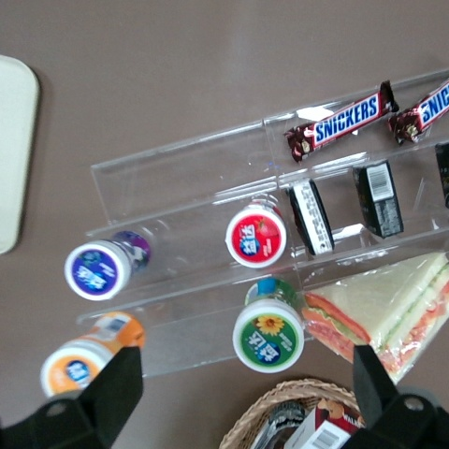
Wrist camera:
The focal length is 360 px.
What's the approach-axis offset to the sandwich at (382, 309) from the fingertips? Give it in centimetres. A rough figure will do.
12 cm ahead.

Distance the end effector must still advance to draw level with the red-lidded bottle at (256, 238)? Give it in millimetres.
Looks like 176 mm.

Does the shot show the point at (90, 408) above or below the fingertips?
The point at (90, 408) appears below the fingertips in the shot.

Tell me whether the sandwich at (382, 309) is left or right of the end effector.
Right!

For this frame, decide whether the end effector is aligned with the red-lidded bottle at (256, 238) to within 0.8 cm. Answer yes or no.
no

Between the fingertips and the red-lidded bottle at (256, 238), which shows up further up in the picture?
The red-lidded bottle at (256, 238) is further up in the picture.

